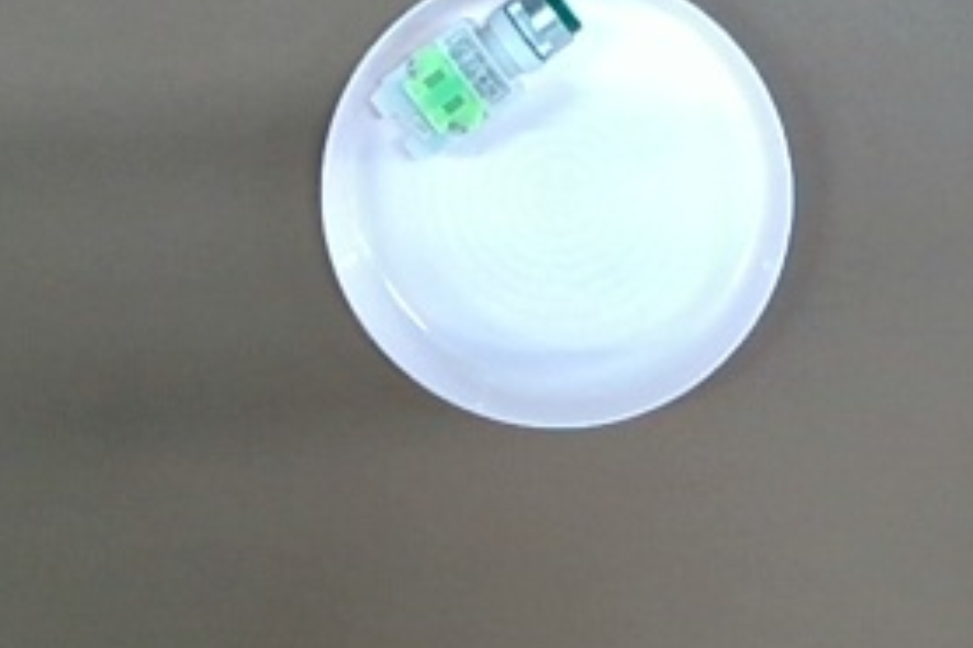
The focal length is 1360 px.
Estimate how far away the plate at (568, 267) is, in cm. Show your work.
Real span ~ 18.2 cm
Edges: (323, 194), (792, 194)
Span in pixels = 792 - 323 = 469 px
Depth = focal length * real span / span in pixels = 1360 * 18.2 / 469 = 52.8 cm
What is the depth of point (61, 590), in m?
0.584
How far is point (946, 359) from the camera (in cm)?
55.3
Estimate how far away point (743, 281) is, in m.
0.533
